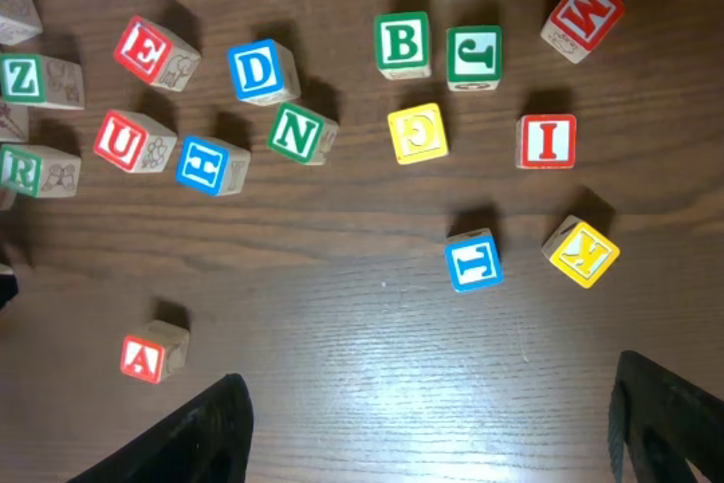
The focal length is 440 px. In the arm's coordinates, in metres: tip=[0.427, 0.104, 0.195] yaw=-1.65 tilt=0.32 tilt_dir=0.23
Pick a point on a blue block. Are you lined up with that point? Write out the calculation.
Blue block: pixel (471, 254)
Where the gripper would land: (448, 263)
Gap right in the image: about 0.014 m
Gap up in the image: about 0.006 m
Image right, in the arm's axes = (cos(yaw), sin(yaw)) = (cos(-1.65), sin(-1.65)) = (-0.079, -0.997)
Image up, in the arm's axes = (-sin(yaw), cos(yaw)) = (0.997, -0.079)
Move = gap right * image right + gap up * image up = 0.014 * (-0.079, -0.997) + 0.006 * (0.997, -0.079) = (0.005, -0.014) m
New position = tip + move = (0.427, 0.104) + (0.005, -0.014) = (0.432, 0.090) m
Length of the move = sqrt(0.005^2 + (-0.014)^2) = 0.015 m
Lined up (within 0.02 m)? 0.015 < 0.02, so yes
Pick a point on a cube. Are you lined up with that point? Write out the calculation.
Cube: pixel (578, 250)
Where the gripper would land: (448, 263)
Gap right in the image: about 0.076 m
Gap up in the image: about 0.010 m
Image right, in the arm's axes = (cos(yaw), sin(yaw)) = (cos(-1.65), sin(-1.65)) = (-0.079, -0.997)
Image up, in the arm's axes = (-sin(yaw), cos(yaw)) = (0.997, -0.079)
Move = gap right * image right + gap up * image up = 0.076 * (-0.079, -0.997) + 0.010 * (0.997, -0.079) = (0.004, -0.077) m
New position = tip + move = (0.427, 0.104) + (0.004, -0.077) = (0.431, 0.027) m
Length of the move = sqrt(0.004^2 + (-0.077)^2) = 0.077 m
Lined up (within 0.02 m)? 0.077 >= 0.02, so no
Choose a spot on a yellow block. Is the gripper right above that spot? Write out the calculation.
Yellow block: pixel (417, 133)
Where the gripper would land: (448, 263)
Gap right in the image: about -0.019 m
Gap up in the image: about 0.077 m
Image right, in the arm's axes = (cos(yaw), sin(yaw)) = (cos(-1.65), sin(-1.65)) = (-0.079, -0.997)
Image up, in the arm's axes = (-sin(yaw), cos(yaw)) = (0.997, -0.079)
Move = gap right * image right + gap up * image up = -0.019 * (-0.079, -0.997) + 0.077 * (0.997, -0.079) = (0.078, 0.013) m
New position = tip + move = (0.427, 0.104) + (0.078, 0.013) = (0.505, 0.117) m
Length of the move = sqrt(0.078^2 + 0.013^2) = 0.079 m
Lined up (within 0.02 m)? 0.079 >= 0.02, so no
